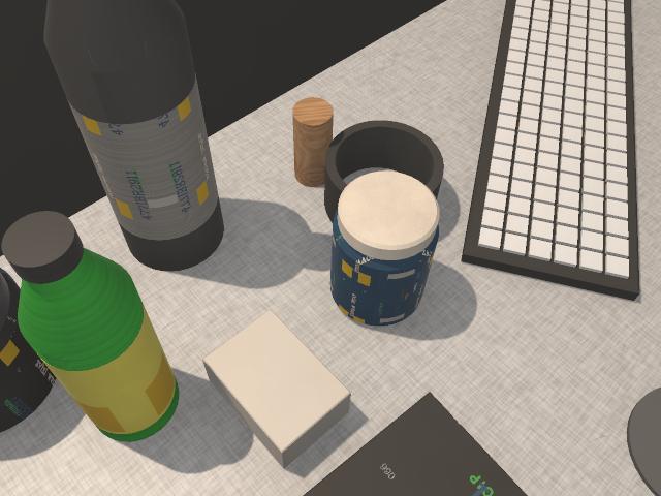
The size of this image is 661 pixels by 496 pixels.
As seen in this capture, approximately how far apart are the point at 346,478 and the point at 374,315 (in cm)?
11.8

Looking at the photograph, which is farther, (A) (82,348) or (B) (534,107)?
(B) (534,107)

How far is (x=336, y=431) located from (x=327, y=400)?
3.6 cm

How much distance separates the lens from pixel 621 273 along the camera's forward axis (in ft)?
1.510

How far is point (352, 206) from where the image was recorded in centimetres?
38.7

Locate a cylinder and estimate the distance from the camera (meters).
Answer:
[311,140], 0.479 meters

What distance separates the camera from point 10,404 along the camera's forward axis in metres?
0.378

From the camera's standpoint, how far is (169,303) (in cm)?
45.6

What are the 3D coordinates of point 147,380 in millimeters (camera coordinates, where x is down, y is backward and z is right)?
(75, -352, -104)

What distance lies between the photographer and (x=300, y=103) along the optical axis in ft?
1.573

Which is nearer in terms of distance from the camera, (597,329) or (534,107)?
(597,329)

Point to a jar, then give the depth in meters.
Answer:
[382, 247], 0.371 meters

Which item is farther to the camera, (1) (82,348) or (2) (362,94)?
(2) (362,94)

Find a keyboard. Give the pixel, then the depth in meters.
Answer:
(560, 150), 0.537 meters

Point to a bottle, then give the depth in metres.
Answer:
(90, 328), 0.291 metres

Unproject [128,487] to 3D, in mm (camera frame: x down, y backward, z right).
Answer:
(146, -380, -123)

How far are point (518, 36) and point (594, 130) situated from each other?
0.456 ft

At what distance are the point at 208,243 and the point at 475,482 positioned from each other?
0.250 metres

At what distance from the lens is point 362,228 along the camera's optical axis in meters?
0.377

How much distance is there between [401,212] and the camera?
1.264 feet

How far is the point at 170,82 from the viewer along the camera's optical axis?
34.5 cm
